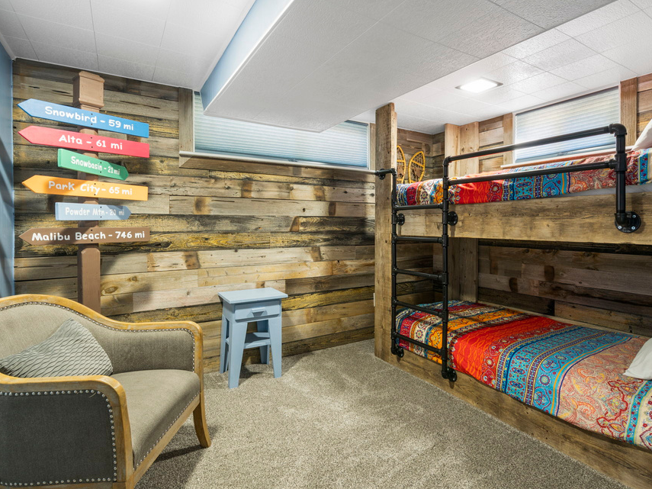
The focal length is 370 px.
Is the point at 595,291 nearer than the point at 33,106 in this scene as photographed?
No

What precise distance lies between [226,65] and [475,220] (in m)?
1.91

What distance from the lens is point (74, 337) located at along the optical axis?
174 cm

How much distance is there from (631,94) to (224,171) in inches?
131

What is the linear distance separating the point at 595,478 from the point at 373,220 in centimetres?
283

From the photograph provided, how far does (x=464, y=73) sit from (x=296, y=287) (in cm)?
234

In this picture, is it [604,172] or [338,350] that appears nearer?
[604,172]

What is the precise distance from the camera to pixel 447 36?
1.77m

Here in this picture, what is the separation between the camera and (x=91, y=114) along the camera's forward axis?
221cm

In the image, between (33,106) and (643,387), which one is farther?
(33,106)

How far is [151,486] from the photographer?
177 centimetres

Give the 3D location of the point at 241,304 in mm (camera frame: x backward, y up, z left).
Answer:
(-2810, -439, 618)

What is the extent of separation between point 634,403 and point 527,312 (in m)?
1.86

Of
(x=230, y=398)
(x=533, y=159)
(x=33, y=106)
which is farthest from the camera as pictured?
(x=533, y=159)

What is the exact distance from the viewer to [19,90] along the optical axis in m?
2.61

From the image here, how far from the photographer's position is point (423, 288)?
4337 mm

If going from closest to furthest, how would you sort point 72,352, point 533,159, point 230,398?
point 72,352
point 230,398
point 533,159

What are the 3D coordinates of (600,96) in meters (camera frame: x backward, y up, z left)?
(-3.00, 1.26, -2.33)

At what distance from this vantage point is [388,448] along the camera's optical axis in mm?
2003

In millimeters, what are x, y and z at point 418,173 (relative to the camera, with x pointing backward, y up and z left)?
(-4065, 787, -1029)

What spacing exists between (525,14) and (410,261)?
287 cm

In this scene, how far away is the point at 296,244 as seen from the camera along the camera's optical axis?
11.8 feet

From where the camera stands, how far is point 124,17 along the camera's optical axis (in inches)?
82.6
